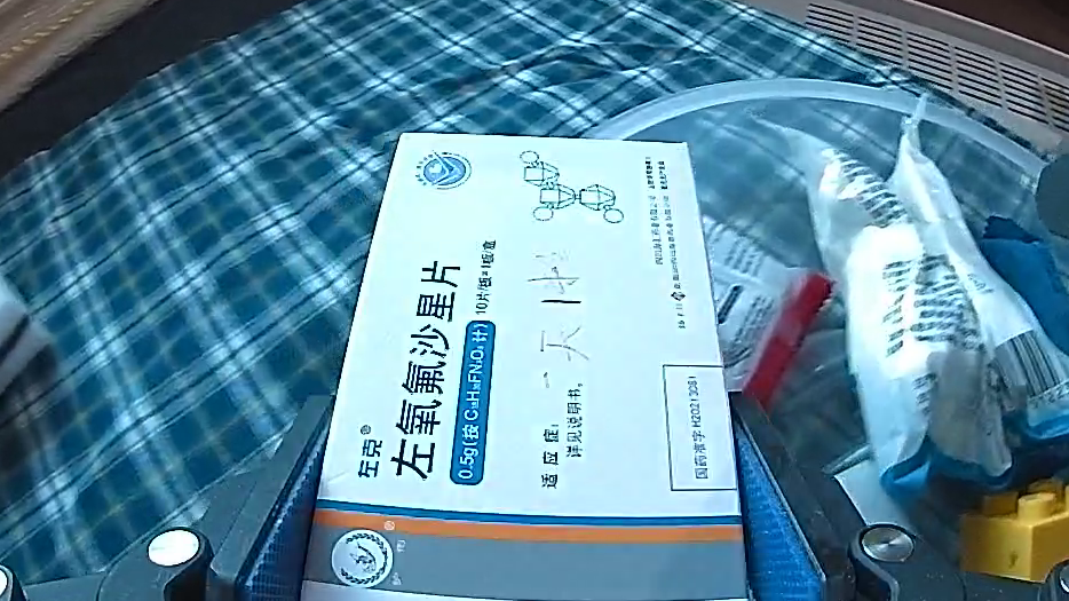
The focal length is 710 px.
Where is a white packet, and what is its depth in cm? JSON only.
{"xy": [909, 321], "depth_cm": 14.3}
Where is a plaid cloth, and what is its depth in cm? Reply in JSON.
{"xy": [212, 150], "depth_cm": 27.3}
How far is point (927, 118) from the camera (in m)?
0.225
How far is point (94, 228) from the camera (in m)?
0.246
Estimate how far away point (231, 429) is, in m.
0.189
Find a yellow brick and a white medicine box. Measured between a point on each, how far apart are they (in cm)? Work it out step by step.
Yellow brick: at (1042, 522), depth ≈ 11.6 cm
White medicine box: at (531, 379), depth ≈ 11.0 cm
Gap in the image plane ≈ 11.9 cm
Depth gap = 11.6 − 11.0 = 0.6 cm
Total distance = √(gap in the image plane² + depth gap²) = √(11.9² + 0.6²) = 11.9 cm
